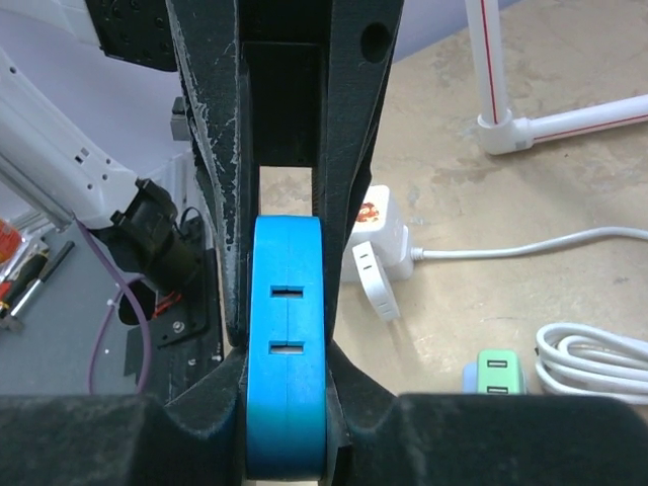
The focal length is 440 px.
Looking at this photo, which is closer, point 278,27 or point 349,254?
point 278,27

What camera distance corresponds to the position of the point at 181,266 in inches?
20.83

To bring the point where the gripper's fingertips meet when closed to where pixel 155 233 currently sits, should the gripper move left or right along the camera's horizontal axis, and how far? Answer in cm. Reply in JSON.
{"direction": "left", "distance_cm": 17.3}

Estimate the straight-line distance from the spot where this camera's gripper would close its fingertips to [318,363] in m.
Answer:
0.06

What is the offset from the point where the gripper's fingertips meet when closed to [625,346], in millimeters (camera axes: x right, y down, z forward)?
(218, 43, 165)

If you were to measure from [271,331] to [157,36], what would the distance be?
0.19m

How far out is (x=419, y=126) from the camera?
58.7 cm

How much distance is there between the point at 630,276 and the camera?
37.4 centimetres

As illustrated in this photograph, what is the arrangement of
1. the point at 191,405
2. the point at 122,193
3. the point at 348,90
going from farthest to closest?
1. the point at 122,193
2. the point at 348,90
3. the point at 191,405

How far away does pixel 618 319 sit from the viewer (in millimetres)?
358

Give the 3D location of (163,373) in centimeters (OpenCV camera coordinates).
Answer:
(-18.1, 14.6, 48.0)

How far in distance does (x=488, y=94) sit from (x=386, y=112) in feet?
0.66

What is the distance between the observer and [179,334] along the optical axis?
498 mm

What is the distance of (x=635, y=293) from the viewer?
365mm

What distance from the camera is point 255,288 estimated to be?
0.326 ft

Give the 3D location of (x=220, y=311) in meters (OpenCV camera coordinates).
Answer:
(-0.124, 0.081, 0.514)

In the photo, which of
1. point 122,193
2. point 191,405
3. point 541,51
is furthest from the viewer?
point 541,51

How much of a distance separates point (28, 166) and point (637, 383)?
0.50m

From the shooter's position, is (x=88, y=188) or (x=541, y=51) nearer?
(x=88, y=188)

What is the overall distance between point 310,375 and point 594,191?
436mm

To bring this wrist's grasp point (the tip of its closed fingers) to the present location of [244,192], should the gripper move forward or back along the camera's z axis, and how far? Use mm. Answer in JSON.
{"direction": "back", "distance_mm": 35}

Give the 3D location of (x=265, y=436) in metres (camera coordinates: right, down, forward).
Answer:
(-0.012, 0.038, 0.086)

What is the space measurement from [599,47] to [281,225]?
0.61m

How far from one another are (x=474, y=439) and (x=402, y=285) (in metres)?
0.42

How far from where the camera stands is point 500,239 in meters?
0.44

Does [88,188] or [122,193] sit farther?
[122,193]

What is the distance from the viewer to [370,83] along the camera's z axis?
0.374ft
